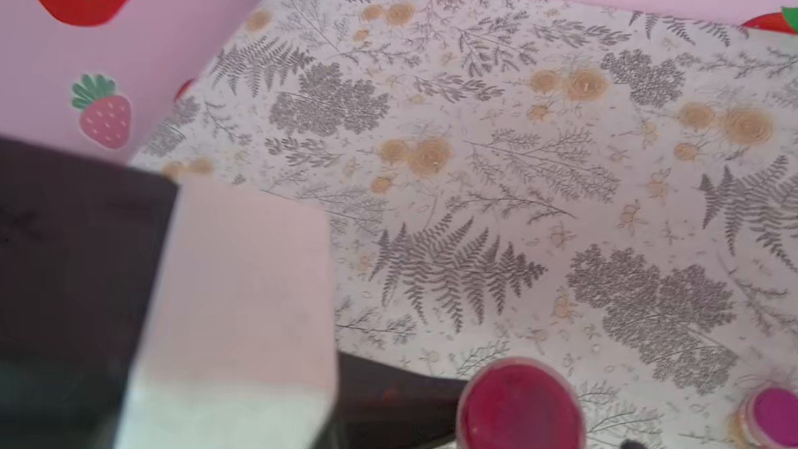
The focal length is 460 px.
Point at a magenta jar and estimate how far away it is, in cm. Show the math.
Location: (520, 427)
Endpoints: (456, 437), (585, 437)
Span in pixels = 585 - 456 = 129 px
Physical span ~ 3.1 cm
Depth = focal length * physical span / span in pixels = 460 * 3.1 / 129 = 11.1 cm
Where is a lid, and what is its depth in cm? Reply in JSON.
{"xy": [784, 418], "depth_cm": 27.7}
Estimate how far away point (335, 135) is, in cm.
51.6
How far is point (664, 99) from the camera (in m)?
0.44
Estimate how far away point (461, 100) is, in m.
0.50
